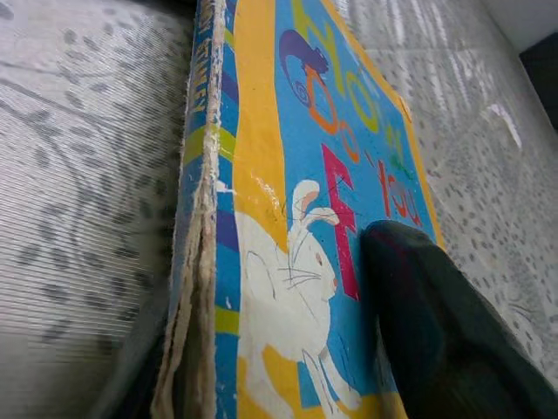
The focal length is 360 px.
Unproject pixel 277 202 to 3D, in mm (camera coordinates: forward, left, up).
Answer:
(80, 1, 1)

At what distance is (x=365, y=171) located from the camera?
13.5 centimetres

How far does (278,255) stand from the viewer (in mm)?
74

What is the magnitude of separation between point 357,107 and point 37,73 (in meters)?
0.117

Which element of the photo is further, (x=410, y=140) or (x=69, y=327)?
(x=410, y=140)

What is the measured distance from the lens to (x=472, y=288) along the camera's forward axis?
0.218 ft

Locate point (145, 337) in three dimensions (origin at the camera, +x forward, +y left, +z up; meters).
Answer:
(0.072, 0.028, -0.026)

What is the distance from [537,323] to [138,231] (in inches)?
10.60

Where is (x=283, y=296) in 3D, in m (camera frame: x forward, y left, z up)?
(0.071, -0.001, -0.017)

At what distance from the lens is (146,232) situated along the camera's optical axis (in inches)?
3.52

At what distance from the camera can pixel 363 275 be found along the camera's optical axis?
96 millimetres

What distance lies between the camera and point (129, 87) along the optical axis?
0.101 metres

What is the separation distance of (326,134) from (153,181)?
0.188ft

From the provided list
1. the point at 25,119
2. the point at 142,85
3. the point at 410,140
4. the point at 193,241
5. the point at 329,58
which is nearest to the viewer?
the point at 193,241

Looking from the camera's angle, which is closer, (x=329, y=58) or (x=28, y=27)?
(x=28, y=27)

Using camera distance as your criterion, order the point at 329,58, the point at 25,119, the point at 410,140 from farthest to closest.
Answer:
the point at 410,140
the point at 329,58
the point at 25,119

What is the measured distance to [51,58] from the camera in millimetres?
91

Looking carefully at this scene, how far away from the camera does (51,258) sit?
0.249 feet

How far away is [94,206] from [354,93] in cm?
12.0

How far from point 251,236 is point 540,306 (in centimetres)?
28.0

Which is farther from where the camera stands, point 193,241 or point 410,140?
point 410,140

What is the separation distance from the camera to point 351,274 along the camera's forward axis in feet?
0.301

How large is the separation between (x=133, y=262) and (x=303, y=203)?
44 mm
